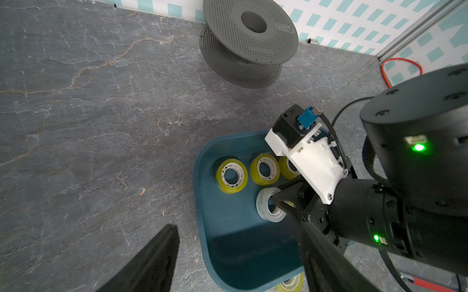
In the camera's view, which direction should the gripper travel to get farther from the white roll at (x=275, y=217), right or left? left
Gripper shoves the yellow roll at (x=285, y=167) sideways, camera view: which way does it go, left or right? right
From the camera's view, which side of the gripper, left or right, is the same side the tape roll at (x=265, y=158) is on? right
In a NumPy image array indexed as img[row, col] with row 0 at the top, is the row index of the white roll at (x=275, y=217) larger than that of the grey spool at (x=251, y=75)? yes
